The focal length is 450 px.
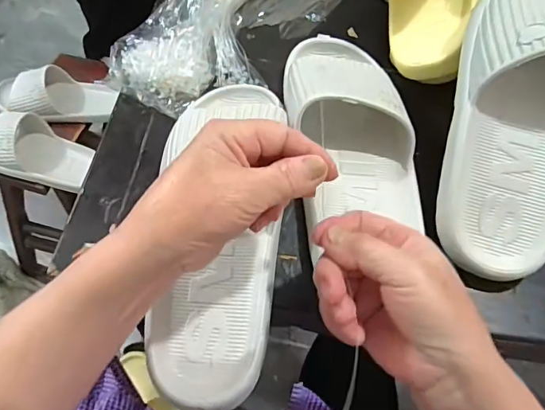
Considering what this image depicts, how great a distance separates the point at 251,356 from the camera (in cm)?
31.3

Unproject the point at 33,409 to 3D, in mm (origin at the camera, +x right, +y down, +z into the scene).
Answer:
(-132, 111, 256)

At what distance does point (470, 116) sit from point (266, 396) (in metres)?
0.94

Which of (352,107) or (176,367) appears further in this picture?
(352,107)

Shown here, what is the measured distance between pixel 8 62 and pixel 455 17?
1881mm

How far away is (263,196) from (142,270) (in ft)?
0.24

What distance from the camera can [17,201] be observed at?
982mm

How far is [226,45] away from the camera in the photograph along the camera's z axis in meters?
0.47

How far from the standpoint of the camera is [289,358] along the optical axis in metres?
1.20

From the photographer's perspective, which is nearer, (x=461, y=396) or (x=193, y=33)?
(x=461, y=396)

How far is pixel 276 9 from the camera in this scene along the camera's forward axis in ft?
1.73

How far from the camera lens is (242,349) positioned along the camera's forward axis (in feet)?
1.04

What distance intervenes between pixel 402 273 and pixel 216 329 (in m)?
0.14

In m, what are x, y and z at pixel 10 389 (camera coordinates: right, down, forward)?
(-0.139, 0.096, 0.245)

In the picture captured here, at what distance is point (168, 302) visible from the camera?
325 millimetres

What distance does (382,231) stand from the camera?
0.29 metres

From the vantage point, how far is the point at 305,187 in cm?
25.7

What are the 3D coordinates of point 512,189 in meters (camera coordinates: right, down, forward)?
(0.185, -0.015, 0.365)

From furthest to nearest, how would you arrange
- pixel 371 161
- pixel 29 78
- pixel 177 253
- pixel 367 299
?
pixel 29 78, pixel 371 161, pixel 367 299, pixel 177 253

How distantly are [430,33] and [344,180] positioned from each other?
18.5cm

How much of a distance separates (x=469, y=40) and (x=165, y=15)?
0.30 metres

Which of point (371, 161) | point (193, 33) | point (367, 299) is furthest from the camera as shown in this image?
point (193, 33)

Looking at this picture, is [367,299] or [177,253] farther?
[367,299]
